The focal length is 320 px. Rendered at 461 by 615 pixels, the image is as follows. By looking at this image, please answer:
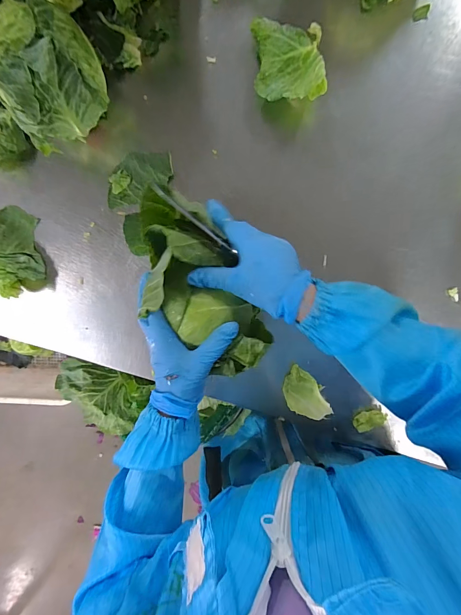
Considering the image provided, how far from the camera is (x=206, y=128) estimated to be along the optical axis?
472 mm

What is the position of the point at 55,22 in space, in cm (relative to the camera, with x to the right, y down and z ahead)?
(-19.3, -31.5, 35.1)

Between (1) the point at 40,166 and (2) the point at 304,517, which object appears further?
(1) the point at 40,166

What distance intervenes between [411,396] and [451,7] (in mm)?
522

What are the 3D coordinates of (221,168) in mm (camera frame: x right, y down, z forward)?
(-13, -204, 467)

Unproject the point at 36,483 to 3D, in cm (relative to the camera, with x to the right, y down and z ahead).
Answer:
(-87.7, 79.6, 143.9)

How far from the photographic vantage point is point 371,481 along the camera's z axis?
23.9cm

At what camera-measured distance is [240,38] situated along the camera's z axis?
454 millimetres

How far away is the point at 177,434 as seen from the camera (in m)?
0.34

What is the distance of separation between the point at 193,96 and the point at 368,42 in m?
0.26

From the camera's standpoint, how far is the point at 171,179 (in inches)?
18.56

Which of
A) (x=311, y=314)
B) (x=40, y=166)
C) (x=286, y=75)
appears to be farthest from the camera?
(x=40, y=166)

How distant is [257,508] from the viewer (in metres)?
0.22

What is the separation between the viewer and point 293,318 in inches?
12.89

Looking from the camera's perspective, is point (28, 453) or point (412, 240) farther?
point (28, 453)

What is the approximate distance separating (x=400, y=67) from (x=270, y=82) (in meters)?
0.18

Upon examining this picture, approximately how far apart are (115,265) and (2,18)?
296 millimetres

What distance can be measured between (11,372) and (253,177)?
54.43 inches

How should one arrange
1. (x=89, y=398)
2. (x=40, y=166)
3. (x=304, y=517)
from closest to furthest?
(x=304, y=517) → (x=40, y=166) → (x=89, y=398)

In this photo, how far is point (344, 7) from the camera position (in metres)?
0.45

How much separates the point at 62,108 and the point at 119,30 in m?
0.16

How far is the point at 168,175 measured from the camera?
468 millimetres
